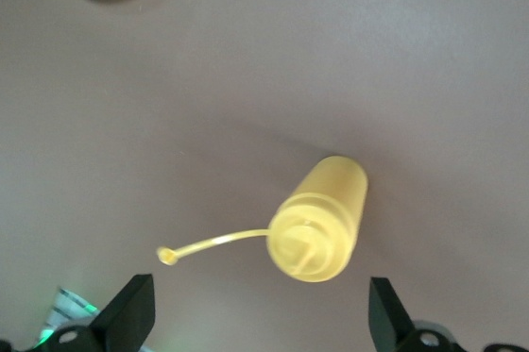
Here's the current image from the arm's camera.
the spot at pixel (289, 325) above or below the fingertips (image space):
below
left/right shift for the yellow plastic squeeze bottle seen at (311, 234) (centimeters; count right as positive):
+3
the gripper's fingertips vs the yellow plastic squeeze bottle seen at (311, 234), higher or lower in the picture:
lower
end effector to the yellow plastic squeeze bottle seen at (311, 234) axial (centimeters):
9
